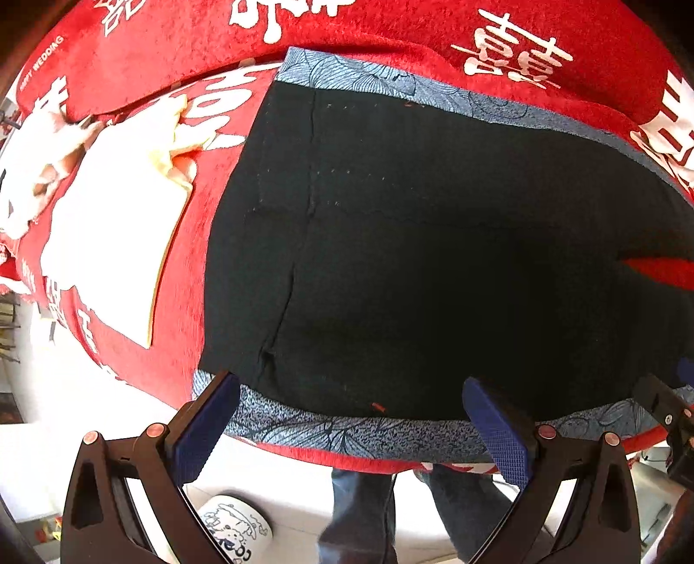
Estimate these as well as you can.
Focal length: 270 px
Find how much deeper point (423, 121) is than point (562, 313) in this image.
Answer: About 4.4 cm.
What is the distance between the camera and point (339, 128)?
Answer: About 19.5 cm.
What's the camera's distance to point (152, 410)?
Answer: About 67.9 cm.
